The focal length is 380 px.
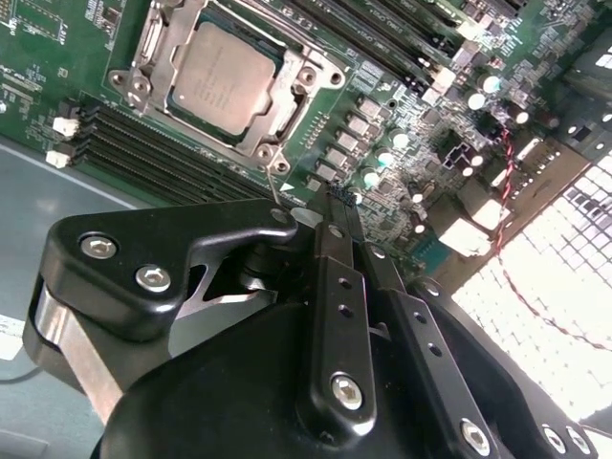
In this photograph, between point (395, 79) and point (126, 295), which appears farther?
point (395, 79)

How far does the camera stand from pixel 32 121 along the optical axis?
0.667 ft

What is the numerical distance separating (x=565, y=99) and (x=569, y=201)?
2.17 inches

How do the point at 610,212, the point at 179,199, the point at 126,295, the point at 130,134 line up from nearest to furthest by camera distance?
the point at 126,295, the point at 610,212, the point at 130,134, the point at 179,199

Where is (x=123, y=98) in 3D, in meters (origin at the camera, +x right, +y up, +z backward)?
(-0.094, 0.067, -0.195)

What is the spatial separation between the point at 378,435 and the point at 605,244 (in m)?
0.143

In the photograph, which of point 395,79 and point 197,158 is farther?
point 197,158

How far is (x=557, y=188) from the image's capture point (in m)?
0.183

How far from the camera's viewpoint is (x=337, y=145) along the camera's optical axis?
0.205 m

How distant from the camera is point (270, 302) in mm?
114

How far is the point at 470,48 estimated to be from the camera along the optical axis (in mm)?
173

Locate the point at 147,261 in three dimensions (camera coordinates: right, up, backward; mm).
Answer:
(-31, -7, -75)

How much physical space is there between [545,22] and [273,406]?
20.3 centimetres

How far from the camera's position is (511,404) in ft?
0.275

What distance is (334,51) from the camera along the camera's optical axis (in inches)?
7.07

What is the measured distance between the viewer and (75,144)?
195mm
